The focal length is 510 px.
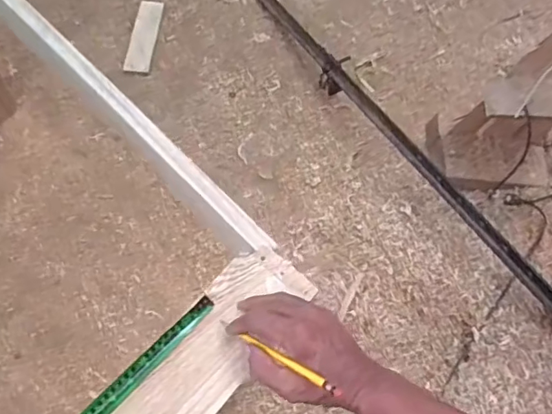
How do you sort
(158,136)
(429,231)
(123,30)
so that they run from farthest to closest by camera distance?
(123,30), (429,231), (158,136)

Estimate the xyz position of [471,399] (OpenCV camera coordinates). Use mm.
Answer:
(443, 438, 1188)

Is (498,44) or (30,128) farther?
(498,44)

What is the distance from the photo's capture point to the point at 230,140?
1.544 metres

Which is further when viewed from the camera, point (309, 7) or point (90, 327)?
point (309, 7)

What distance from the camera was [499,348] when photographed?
1.199 metres

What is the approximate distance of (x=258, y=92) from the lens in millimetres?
1629

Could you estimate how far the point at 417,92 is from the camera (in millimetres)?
1643

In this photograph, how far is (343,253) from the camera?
1446 mm

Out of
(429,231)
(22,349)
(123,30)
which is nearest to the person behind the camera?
(22,349)

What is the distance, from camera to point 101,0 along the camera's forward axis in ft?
5.531

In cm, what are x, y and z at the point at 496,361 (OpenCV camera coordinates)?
(49.5, 35.0, 119.0)

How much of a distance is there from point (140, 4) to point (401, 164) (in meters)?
0.986

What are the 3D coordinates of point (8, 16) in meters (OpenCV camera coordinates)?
(-0.404, -0.288, 0.762)

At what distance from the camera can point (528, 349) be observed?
3.877ft

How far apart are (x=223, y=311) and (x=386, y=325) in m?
0.846

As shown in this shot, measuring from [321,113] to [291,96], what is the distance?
11.4cm

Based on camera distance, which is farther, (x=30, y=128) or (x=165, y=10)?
(x=165, y=10)

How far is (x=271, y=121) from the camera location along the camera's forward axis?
1591 mm

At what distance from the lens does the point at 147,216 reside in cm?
142.1

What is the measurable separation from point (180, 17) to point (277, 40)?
1.051 feet

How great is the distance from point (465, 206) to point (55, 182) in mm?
1100

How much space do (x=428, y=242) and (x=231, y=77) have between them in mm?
776
